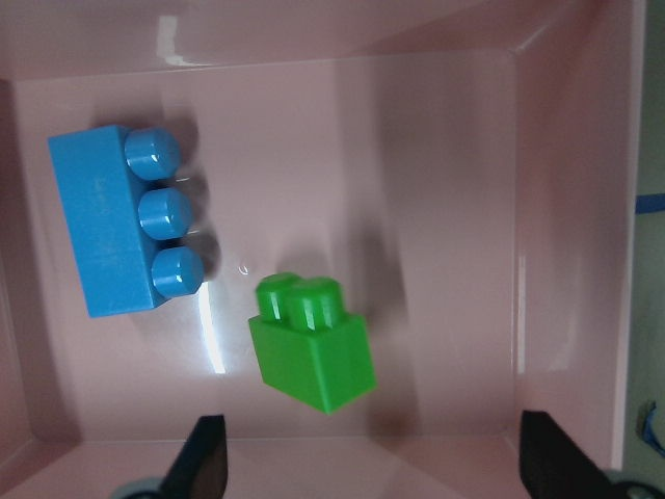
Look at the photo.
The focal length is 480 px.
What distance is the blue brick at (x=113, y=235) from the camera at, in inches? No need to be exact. 10
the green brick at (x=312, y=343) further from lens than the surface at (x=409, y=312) no
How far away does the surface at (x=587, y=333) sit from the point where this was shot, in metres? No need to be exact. 0.20
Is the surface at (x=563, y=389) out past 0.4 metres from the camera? no
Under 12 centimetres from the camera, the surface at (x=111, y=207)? no
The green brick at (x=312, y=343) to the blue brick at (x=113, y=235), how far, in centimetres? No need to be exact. 12
